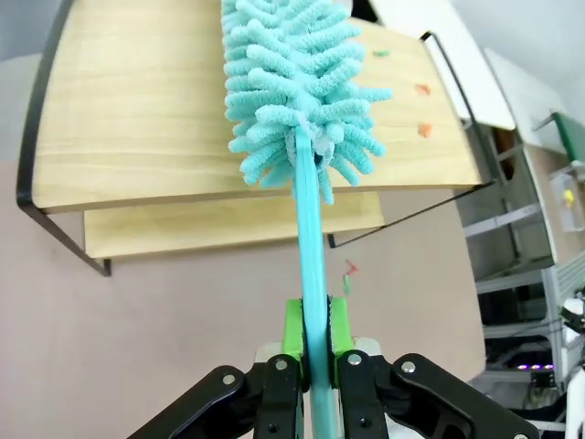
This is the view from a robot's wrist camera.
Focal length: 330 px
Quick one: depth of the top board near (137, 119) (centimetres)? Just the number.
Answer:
19.1
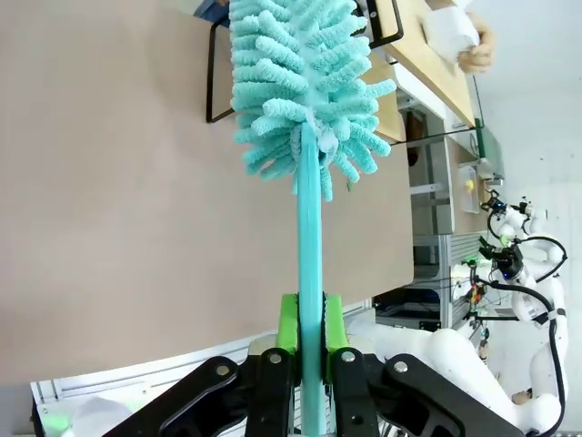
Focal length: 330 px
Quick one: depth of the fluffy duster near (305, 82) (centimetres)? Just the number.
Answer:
14.6
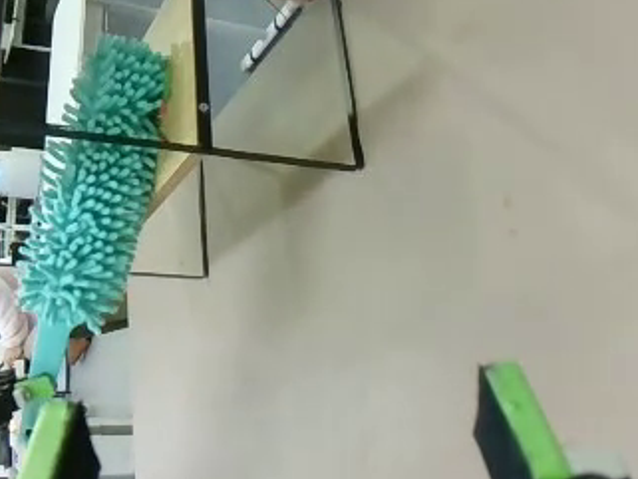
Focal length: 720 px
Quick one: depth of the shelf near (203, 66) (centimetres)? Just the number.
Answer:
58.3
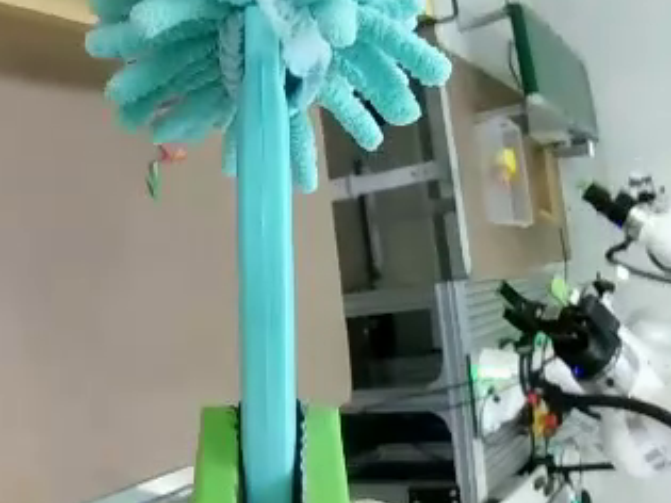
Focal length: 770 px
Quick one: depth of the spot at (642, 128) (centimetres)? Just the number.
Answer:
348.3
